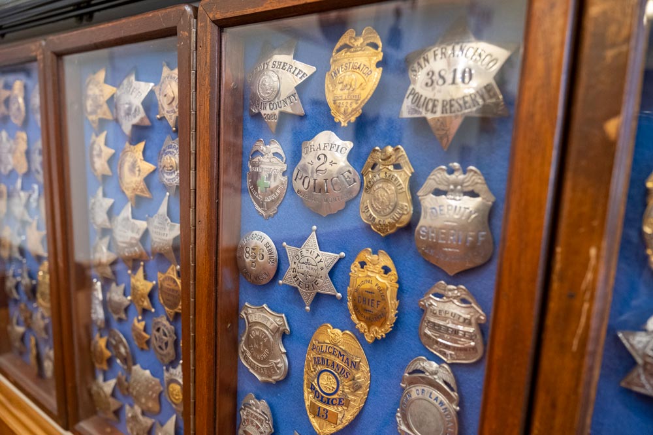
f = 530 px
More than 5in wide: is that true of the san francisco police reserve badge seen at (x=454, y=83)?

No.

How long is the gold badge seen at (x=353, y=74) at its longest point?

It's about 2.8in long.

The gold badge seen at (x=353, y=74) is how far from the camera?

I'd say 14.5in.

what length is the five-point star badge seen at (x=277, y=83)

About 2.7in.

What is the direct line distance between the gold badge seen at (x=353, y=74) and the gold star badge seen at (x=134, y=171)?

About 10.2in.

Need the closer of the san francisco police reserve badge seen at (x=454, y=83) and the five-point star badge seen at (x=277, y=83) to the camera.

The san francisco police reserve badge, it seems.

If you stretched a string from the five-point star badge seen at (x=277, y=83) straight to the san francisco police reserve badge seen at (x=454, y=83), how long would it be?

Around 5.6in, point to point.

